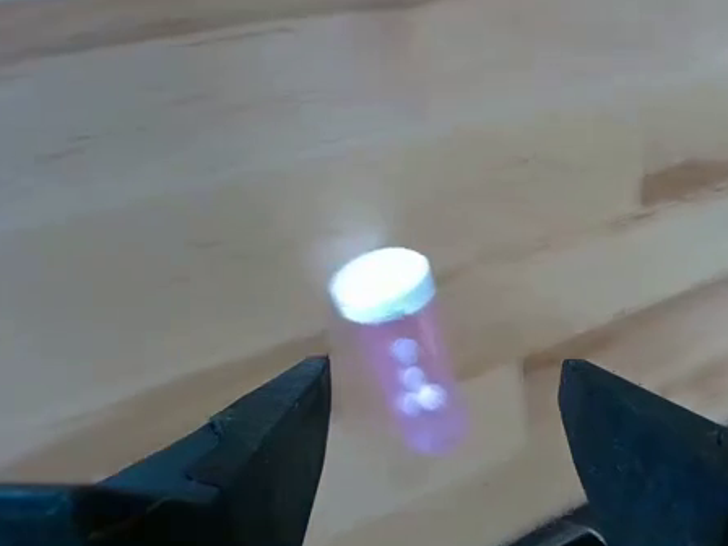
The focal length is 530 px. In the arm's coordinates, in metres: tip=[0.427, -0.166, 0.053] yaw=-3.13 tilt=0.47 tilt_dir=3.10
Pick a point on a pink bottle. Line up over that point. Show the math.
Pink bottle: pixel (381, 286)
Going straight down, the gripper lands at: (353, 293)
Gap right in the image ≈ 0.008 m
Gap up in the image ≈ 0.001 m
Image right, in the arm's axes = (cos(yaw), sin(yaw)) = (cos(-3.13), sin(-3.13)) = (-1.000, -0.012)
Image up, in the arm's axes = (-sin(yaw), cos(yaw)) = (0.012, -1.000)
Move = gap right × image right + gap up × image up = 0.008 × (-1.000, -0.012) + 0.001 × (0.012, -1.000) = (-0.008, -0.001) m
New position = tip + move = (0.427, -0.166) + (-0.008, -0.001) = (0.419, -0.167) m
Distance to move = √((-0.008)² + (-0.001)²) = 0.008 m
Lined up already (within 0.02 m)? 0.008 < 0.02, so yes
